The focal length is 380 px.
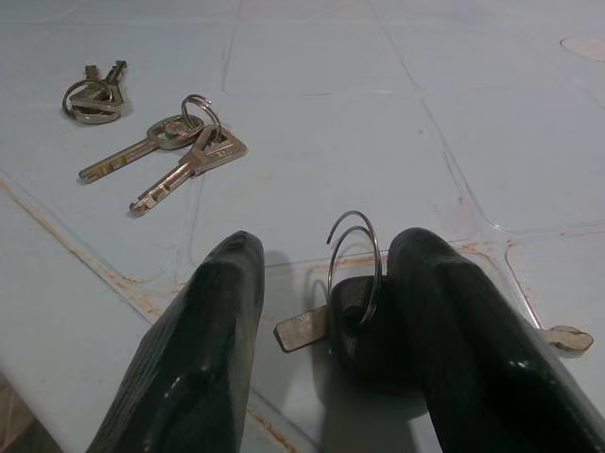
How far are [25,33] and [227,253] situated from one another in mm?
258

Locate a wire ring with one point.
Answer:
(378,265)

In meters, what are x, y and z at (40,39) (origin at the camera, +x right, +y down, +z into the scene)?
(-0.169, -0.115, 0.236)

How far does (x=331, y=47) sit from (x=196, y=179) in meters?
0.159

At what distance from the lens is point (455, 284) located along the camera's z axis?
71 millimetres

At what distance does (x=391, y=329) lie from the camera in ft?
0.310

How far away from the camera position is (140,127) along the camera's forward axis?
0.578 ft

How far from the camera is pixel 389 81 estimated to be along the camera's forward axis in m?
0.227

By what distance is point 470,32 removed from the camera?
301mm

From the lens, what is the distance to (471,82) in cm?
23.5

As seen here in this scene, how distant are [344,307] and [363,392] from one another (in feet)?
0.072

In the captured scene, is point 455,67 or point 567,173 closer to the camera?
point 567,173

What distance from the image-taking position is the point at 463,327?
64 mm

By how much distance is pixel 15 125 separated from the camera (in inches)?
6.80

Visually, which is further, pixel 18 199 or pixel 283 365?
pixel 18 199

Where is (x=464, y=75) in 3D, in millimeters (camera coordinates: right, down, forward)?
(102, -94, 242)

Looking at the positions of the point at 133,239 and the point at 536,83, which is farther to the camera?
the point at 536,83
